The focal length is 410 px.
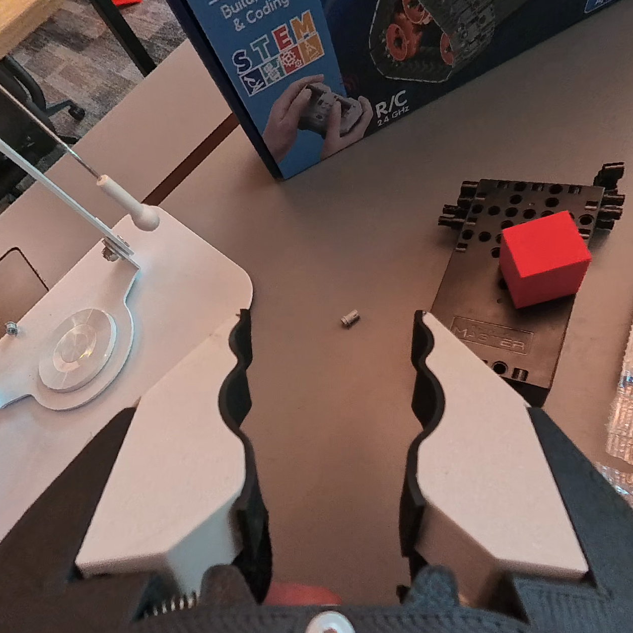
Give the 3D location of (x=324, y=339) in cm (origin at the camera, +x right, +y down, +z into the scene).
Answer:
(0.5, 1.5, 23.1)

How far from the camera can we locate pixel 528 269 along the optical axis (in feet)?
0.51

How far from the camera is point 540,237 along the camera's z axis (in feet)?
0.53

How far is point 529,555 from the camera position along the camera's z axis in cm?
5.7

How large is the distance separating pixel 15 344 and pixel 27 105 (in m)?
1.07

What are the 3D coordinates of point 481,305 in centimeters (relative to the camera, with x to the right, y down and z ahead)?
(7.5, -0.3, 18.2)

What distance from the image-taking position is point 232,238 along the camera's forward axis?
0.30 m

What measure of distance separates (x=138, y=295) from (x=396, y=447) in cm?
21.2

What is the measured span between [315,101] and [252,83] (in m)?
0.04

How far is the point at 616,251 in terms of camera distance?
197 millimetres

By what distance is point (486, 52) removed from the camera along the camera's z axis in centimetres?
27.5

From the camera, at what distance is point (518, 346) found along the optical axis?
0.17 meters

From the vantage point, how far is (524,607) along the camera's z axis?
0.05 m

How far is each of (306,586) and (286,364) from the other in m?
0.11

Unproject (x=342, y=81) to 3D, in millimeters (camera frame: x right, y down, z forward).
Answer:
(16, -138, 260)

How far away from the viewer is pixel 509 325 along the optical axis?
17.3 cm
